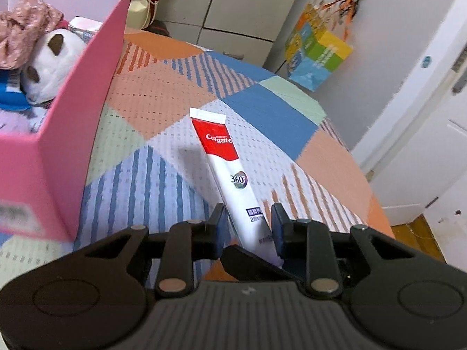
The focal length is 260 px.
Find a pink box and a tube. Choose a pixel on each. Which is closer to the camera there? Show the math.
Pink box: pixel (24, 183), depth ≈ 8.7 cm
Tube: pixel (231, 178), depth ≈ 15.8 cm
Depths: 8.7 < 15.8
Answer: pink box
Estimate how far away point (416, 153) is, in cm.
74.9
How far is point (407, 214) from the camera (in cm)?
121.9
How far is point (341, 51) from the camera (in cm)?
67.2
